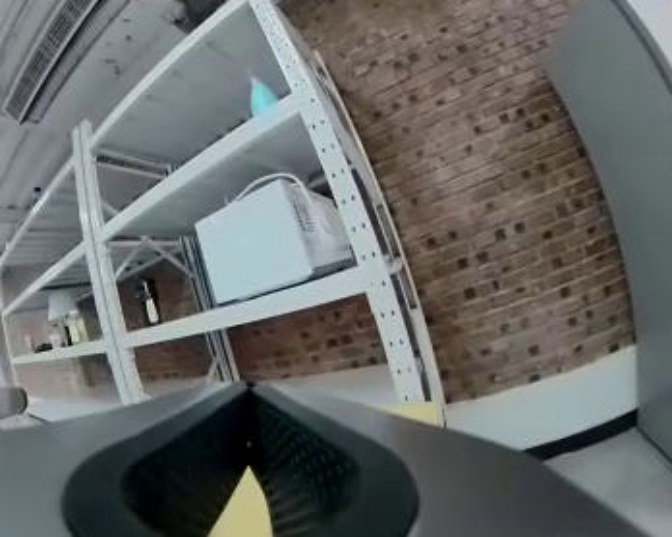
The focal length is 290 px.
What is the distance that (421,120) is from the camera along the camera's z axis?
1127 mm

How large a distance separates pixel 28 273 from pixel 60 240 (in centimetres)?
189.8

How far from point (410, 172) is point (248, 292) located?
83.2cm

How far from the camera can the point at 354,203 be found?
58.0cm

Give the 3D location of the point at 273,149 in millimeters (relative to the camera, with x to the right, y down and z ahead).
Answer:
(-171, -344, 783)

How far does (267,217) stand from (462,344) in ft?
3.098

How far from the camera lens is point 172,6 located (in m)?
0.952

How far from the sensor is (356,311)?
1274 mm

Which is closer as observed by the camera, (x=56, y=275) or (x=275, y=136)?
(x=275, y=136)

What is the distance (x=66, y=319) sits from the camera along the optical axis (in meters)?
1.308

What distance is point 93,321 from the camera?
1797 millimetres

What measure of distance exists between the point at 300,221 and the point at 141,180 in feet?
4.088

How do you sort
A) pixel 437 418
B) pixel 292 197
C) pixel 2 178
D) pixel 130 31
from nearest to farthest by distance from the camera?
pixel 437 418 → pixel 292 197 → pixel 130 31 → pixel 2 178

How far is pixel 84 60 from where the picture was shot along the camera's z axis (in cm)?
94.5

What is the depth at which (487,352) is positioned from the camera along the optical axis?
3.766ft

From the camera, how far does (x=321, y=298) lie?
24.36 inches

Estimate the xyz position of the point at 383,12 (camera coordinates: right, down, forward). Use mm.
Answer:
(289, -1158, 1090)

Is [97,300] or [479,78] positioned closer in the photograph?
[97,300]

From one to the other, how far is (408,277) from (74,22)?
1.955 meters

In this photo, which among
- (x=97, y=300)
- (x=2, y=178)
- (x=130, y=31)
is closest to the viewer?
(x=97, y=300)

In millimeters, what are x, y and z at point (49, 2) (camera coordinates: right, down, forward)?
(-1426, -1436, 671)

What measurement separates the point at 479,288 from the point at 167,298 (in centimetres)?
167.2

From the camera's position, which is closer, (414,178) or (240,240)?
(240,240)
